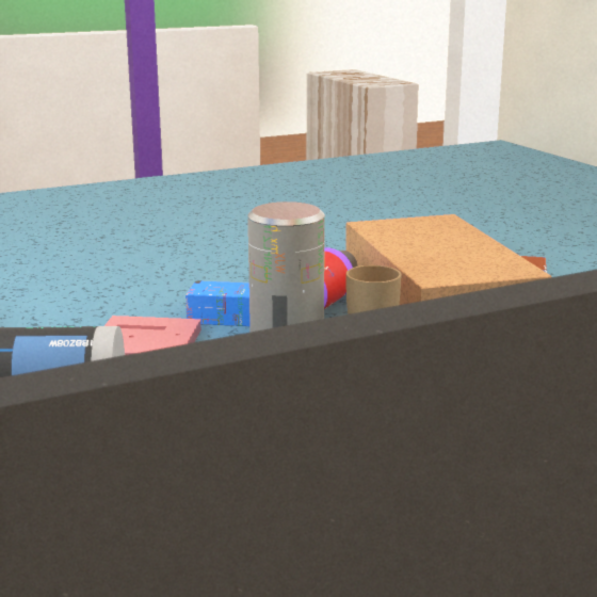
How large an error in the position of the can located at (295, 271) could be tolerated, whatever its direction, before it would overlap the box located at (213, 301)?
1.3 centimetres
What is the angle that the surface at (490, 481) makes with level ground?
90 deg
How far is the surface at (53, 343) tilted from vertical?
61 deg
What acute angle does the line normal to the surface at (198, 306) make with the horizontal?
0 deg
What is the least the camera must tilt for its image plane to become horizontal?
70 deg
